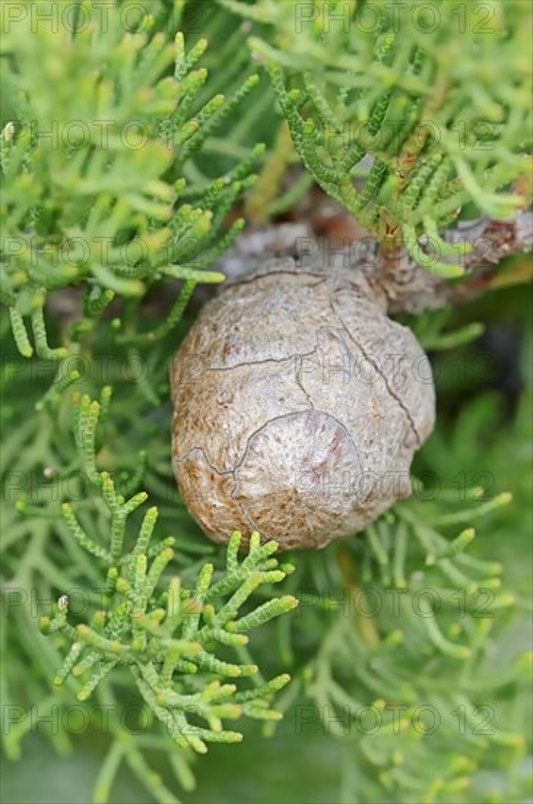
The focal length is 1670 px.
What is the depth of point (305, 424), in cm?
17.8
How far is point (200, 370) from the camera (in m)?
0.184
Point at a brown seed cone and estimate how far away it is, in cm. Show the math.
Location: (297, 408)
Opposite edges: (250, 531), (343, 271)
Apparent size = √((343 − 250)² + (531 − 271)²) = 276 px
Physical size ≈ 3.0 cm
Distance = focal length × physical size / apparent size = 1670 × 3.0 / 276 = 18.2 cm
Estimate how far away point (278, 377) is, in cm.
17.9
